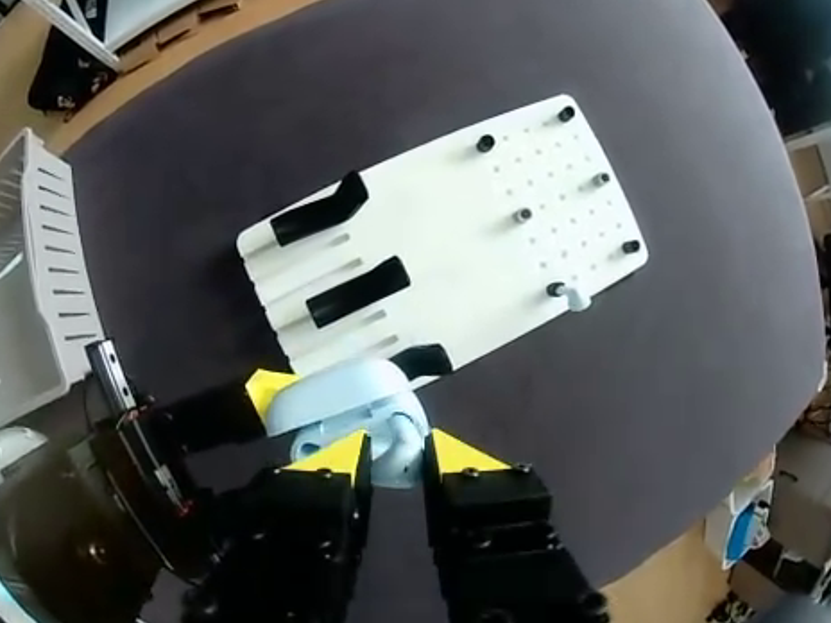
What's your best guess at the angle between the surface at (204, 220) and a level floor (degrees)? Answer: 0 deg
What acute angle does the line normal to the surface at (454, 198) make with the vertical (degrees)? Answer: 0 deg
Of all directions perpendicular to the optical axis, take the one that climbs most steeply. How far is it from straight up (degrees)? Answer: 85 deg
